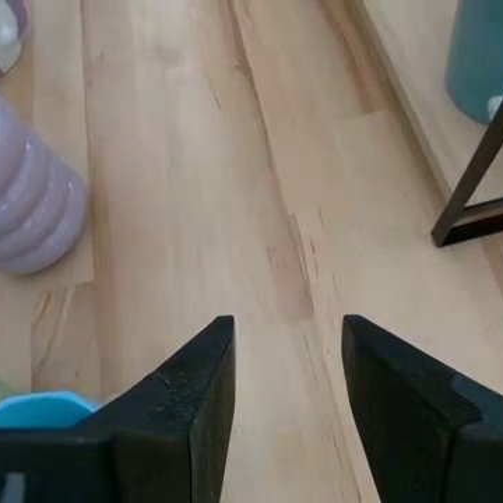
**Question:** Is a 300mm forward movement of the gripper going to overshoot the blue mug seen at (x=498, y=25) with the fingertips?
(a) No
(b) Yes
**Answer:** b

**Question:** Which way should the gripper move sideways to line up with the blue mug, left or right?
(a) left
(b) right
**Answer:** b

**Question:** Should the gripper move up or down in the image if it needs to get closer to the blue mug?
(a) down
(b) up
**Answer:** b

